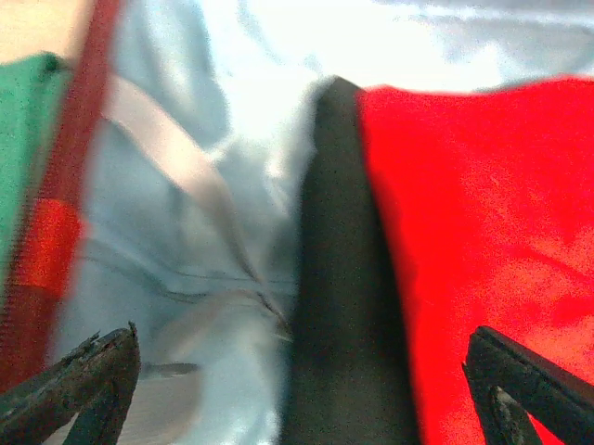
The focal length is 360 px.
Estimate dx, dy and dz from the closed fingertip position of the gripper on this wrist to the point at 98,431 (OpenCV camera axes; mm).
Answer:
(-45, 14, -15)

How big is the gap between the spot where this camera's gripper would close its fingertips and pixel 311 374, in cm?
8.9

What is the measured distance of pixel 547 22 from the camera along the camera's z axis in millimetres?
266

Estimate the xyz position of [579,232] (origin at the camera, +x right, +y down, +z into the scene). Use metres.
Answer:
(0.147, 0.005, 0.188)

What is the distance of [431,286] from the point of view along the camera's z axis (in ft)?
0.535

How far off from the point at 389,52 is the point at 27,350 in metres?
0.286

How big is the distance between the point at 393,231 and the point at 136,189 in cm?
12.9

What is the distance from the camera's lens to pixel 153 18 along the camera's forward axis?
0.212 m

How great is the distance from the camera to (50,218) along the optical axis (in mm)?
122

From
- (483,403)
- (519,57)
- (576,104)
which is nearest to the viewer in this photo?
(483,403)

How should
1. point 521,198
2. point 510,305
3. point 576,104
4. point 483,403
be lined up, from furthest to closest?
point 576,104 → point 521,198 → point 510,305 → point 483,403

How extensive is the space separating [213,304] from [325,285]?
0.217 feet

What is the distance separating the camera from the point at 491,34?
271 millimetres

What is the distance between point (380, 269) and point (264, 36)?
19.2 centimetres

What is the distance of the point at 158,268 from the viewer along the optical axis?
19.1 cm

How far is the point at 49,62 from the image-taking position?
0.890 feet

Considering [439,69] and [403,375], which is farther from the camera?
[439,69]

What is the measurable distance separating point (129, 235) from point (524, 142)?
228 mm

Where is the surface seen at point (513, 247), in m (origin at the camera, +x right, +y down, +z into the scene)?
(0.105, 0.012, 0.176)

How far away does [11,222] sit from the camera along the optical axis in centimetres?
21.8

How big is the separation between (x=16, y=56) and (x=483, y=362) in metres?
0.408

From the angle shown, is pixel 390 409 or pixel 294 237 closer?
pixel 390 409

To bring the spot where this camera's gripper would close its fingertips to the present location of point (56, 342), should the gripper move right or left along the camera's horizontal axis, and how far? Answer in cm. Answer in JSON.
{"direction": "left", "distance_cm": 8.2}

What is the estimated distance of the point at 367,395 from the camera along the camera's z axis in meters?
0.167

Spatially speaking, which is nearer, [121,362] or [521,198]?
[121,362]

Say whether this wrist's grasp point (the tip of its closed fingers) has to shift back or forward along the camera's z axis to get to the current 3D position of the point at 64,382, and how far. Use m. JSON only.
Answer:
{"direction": "back", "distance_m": 0.028}

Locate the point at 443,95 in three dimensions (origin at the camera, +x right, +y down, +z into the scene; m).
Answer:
(0.097, -0.085, 0.242)
